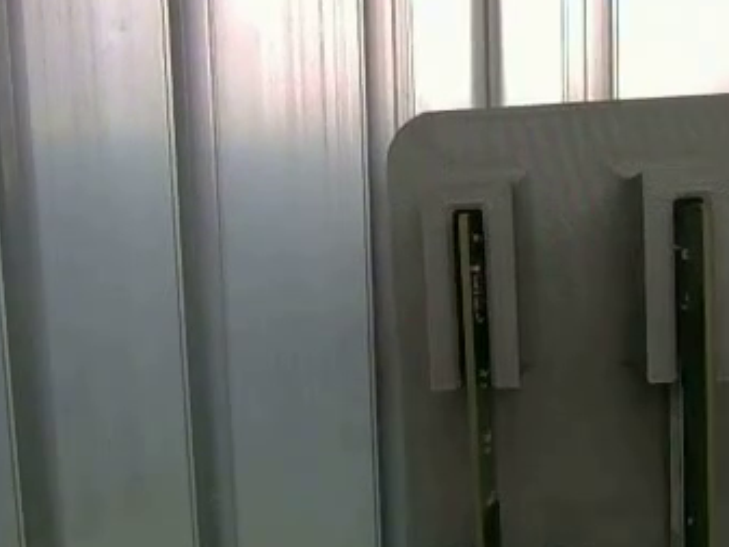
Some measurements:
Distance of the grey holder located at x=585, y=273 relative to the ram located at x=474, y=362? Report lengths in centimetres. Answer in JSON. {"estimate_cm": 3.2}
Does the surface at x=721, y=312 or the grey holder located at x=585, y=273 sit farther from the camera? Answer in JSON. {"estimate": "grey holder located at x=585, y=273"}
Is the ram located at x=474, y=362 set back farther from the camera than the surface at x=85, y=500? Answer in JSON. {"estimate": false}
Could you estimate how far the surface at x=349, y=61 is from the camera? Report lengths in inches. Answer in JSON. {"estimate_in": 7.0}
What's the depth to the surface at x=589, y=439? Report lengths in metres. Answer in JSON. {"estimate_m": 0.158}
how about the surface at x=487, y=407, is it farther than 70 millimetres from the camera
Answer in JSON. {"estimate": true}
